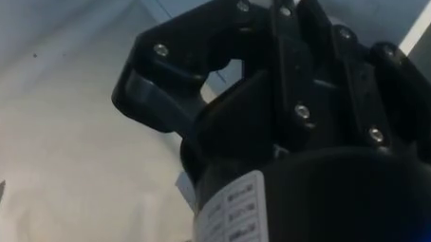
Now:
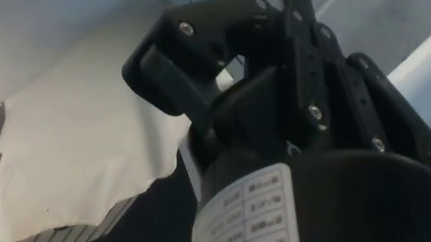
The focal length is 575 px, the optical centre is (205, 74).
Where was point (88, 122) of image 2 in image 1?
[101, 150]
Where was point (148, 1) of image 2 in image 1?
[118, 10]
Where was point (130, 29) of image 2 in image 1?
[109, 43]
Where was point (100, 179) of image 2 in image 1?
[141, 216]
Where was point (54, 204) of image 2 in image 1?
out of view
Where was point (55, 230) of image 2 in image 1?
out of view
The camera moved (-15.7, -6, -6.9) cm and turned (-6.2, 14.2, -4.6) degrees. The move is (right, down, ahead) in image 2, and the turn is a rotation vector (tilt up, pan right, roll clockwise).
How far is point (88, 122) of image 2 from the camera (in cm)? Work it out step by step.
In image 1: (101, 150)
Lens distortion: small
Without the rotation = (101, 150) rotated by (6.2, -14.2, 4.6) degrees = (-59, 75)
Disparity in x = -59 - 88 = -147 px
Pixels from centre = -59 - 205 = -264 px
Depth = (focal length × move right - pixels from centre × move ahead) / disparity = (575 × (-15.7) - (-264) × (-6.9)) / (-147) = (-9027.5 - 1821.6) / (-147) = -10849.1 / (-147) = 73.8 cm
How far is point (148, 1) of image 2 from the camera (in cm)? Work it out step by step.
In image 1: (118, 10)
Lens distortion: small
Without the rotation = (118, 10) rotated by (6.2, -14.2, 4.6) degrees = (-31, -75)
Disparity in x = -31 - 148 = -179 px
Pixels from centre = -31 - 205 = -236 px
Depth = (focal length × move right - pixels from centre × move ahead) / disparity = (575 × (-15.7) - (-236) × (-6.9)) / (-179) = (-9027.5 - 1628.4) / (-179) = -10655.9 / (-179) = 59.5 cm
